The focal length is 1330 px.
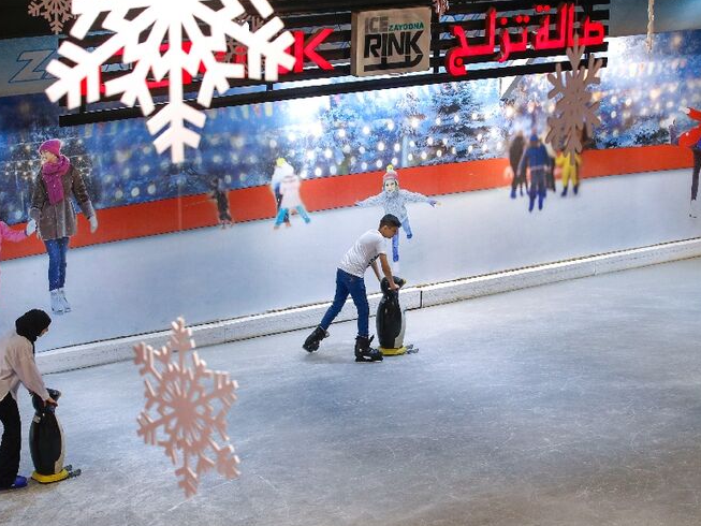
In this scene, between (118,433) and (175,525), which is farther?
(118,433)

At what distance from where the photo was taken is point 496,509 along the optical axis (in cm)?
939

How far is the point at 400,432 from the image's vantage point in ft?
36.0

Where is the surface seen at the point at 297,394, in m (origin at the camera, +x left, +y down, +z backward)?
(0.48, 1.20, -12.07)

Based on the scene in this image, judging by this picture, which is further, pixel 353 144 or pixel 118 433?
pixel 353 144

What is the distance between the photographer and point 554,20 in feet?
44.3

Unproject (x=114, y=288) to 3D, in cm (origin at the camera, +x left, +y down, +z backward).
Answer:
(231, 25, -1309)

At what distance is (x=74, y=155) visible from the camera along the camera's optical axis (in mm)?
12593

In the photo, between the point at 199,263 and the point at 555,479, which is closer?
the point at 555,479

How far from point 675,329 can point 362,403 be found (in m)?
3.77

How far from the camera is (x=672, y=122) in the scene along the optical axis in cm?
1615

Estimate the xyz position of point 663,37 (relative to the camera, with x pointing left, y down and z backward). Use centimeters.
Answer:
(-372, -268, -1570)

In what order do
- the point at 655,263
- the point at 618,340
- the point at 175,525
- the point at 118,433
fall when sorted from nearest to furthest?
1. the point at 175,525
2. the point at 118,433
3. the point at 618,340
4. the point at 655,263

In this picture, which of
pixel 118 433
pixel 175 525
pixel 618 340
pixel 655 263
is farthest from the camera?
pixel 655 263

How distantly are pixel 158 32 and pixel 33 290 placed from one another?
8884 millimetres

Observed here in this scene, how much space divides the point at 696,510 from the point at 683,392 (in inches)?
97.7

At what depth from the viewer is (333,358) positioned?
13.1m

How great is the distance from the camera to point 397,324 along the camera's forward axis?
1301cm

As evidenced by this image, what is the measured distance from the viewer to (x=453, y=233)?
49.3 feet

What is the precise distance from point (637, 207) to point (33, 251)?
7489 mm

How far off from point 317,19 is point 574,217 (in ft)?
16.1

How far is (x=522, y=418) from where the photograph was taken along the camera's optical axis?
36.6 feet

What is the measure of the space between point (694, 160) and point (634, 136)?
106cm
